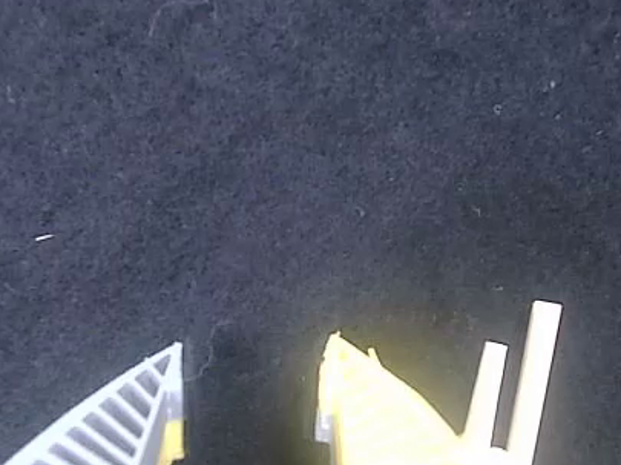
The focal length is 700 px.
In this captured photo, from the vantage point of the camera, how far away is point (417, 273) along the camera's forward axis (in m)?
0.14

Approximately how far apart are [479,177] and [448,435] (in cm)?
6.2

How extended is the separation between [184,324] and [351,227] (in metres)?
0.04

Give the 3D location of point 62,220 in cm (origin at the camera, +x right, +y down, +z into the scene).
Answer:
(-4.7, -0.2, 12.9)

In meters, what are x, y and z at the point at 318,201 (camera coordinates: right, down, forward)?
(0.001, -0.006, 0.140)

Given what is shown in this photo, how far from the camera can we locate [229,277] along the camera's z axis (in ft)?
0.45

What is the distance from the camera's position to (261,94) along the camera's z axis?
13.8 centimetres

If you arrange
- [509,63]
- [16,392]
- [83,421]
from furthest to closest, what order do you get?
1. [509,63]
2. [16,392]
3. [83,421]

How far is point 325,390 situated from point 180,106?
0.06 m

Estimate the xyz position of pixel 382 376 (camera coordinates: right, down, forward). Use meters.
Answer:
(0.012, 0.024, 0.117)

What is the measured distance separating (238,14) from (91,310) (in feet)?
0.21

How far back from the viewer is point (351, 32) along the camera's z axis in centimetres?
14.2

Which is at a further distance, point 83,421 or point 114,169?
point 114,169

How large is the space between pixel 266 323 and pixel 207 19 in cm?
6.0

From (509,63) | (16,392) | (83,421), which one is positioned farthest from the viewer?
(509,63)

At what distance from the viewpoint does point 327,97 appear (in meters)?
0.14

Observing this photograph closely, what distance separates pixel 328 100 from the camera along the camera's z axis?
0.461ft

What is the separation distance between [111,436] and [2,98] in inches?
2.66

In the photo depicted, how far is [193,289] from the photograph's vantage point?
0.13 m

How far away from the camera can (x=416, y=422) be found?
106mm

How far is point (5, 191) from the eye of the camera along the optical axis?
0.13 m

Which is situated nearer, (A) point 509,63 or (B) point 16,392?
(B) point 16,392
